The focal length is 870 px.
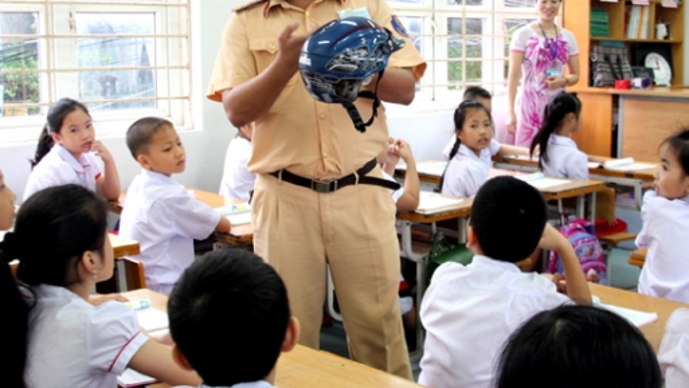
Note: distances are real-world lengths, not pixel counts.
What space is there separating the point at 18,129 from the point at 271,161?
297cm

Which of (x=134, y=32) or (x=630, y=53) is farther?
(x=630, y=53)

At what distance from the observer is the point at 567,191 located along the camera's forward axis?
4.24m

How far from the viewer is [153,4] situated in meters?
5.15

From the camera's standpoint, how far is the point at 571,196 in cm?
449

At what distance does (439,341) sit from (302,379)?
1.24 ft

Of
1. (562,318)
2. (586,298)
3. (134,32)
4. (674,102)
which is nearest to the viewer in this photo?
(562,318)

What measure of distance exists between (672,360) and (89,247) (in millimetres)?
1212

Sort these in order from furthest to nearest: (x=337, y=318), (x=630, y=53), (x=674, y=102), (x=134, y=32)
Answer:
(x=630, y=53), (x=674, y=102), (x=134, y=32), (x=337, y=318)

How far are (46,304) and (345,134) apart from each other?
2.86 ft

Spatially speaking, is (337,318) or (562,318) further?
(337,318)

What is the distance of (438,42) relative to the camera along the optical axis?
6.75 meters

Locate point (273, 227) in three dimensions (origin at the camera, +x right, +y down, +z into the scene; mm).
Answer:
(-188, 89, 2336)

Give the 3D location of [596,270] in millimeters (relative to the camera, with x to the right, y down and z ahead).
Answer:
(1135, 345, 3876)

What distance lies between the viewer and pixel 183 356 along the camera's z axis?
4.33 ft

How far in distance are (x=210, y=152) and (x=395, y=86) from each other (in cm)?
322

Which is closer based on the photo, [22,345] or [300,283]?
[22,345]

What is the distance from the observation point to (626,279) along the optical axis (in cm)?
489

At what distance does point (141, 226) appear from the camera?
340 cm

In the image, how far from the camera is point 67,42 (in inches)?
194

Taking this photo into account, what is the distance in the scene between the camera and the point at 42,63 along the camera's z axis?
4.89 m

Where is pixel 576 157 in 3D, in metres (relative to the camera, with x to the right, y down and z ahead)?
(1.28, -0.20, 4.73)

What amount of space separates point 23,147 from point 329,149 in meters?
2.91
